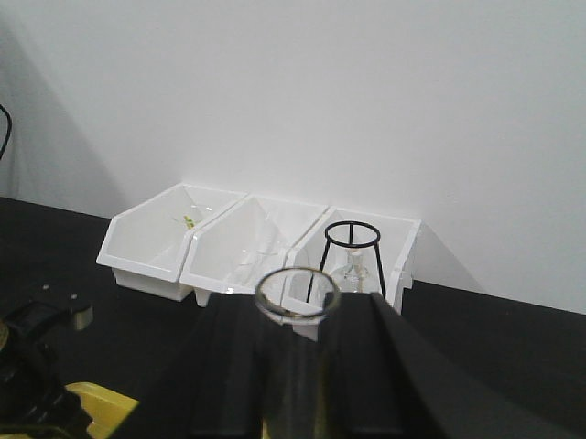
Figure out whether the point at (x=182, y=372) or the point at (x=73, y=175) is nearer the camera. the point at (x=182, y=372)
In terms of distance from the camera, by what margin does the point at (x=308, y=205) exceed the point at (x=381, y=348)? 0.710 meters
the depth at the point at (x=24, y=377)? 0.343 meters
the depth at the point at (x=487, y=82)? 0.635 meters
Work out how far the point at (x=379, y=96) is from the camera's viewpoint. 0.699 meters
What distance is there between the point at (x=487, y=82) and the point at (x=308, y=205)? 0.344 meters
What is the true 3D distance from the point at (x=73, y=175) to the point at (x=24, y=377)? 0.769 meters
